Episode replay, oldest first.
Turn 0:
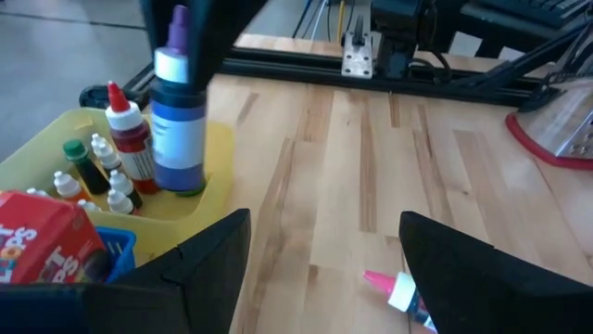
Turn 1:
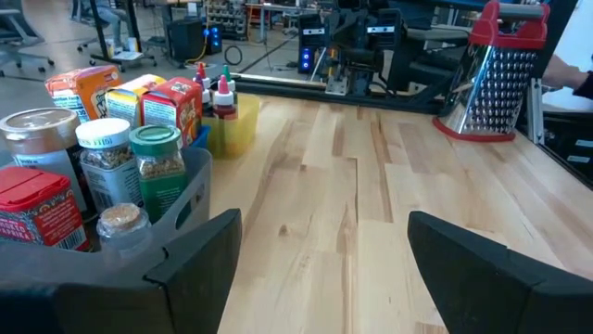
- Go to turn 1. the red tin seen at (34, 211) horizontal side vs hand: Left.
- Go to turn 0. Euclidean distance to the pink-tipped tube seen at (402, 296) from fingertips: 6.3 inches.
